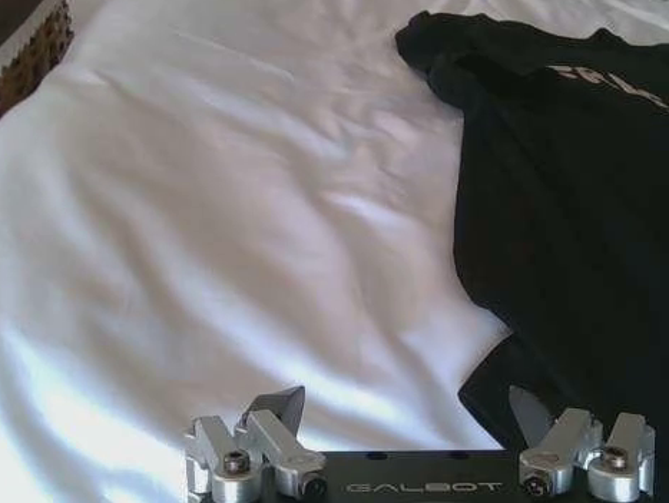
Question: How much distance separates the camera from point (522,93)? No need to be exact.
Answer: 485 millimetres

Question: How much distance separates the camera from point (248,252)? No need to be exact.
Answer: 282 millimetres

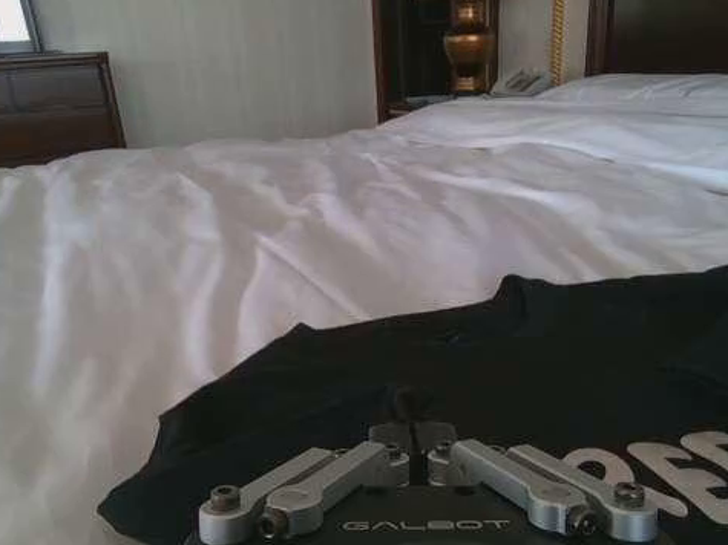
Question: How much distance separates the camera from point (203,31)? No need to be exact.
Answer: 3226 millimetres

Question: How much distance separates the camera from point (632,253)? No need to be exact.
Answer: 580 millimetres

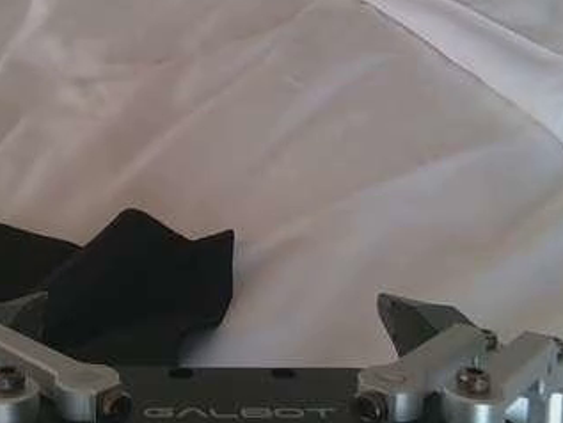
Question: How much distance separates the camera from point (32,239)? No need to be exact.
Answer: 302 millimetres

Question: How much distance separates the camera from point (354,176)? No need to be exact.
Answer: 323 millimetres

